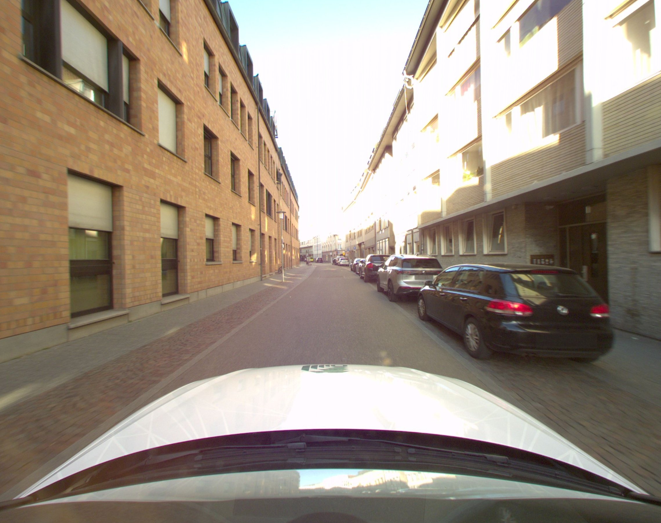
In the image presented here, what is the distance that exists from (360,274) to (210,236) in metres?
13.4

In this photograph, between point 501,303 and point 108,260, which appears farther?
point 108,260

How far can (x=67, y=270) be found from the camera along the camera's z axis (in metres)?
5.54

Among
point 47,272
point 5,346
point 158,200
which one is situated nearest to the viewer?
point 5,346

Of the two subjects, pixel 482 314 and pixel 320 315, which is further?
pixel 320 315

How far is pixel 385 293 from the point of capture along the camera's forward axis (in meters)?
11.5

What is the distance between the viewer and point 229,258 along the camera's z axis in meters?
14.1

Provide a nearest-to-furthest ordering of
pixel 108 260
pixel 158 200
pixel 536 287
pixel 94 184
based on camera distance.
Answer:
pixel 536 287 → pixel 94 184 → pixel 108 260 → pixel 158 200

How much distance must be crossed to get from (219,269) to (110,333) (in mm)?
6817

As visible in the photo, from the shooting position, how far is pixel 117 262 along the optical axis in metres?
7.12

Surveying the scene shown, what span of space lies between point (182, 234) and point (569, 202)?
13133 mm

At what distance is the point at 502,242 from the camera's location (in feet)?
32.7

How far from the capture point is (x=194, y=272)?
10611 millimetres

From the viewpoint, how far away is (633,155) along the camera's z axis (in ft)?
15.6

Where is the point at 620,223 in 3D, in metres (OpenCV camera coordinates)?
(5.74, -0.74, 5.78)

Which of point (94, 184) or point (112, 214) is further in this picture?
point (112, 214)

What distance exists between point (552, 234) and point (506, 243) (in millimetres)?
1225

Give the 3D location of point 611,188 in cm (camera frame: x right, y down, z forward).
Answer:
(573, -148, 595)

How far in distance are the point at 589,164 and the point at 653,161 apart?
0.85m

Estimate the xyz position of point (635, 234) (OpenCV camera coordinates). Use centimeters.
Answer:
(573, -50, 550)

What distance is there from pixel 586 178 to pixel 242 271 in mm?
14584

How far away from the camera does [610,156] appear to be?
5086 mm

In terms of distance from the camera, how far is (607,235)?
19.9 feet
